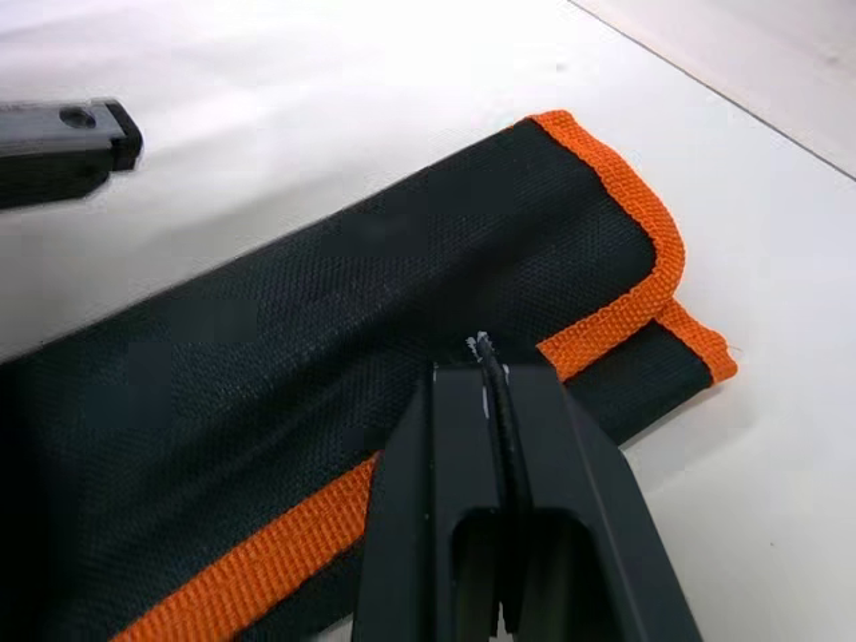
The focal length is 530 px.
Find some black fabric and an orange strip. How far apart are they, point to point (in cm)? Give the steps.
Black fabric: pixel (170, 427), depth ≈ 9.0 cm
Orange strip: pixel (705, 341), depth ≈ 10.9 cm
Offset in the image plane ≈ 10.3 cm
Depth offset = 10.9 - 9.0 = 1.9 cm
Distance = √(offset in the image plane² + depth offset²) = √(10.3² + 1.9²) = 10.5 cm
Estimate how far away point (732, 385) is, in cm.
10.7
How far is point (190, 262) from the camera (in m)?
0.13
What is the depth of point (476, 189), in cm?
11.7
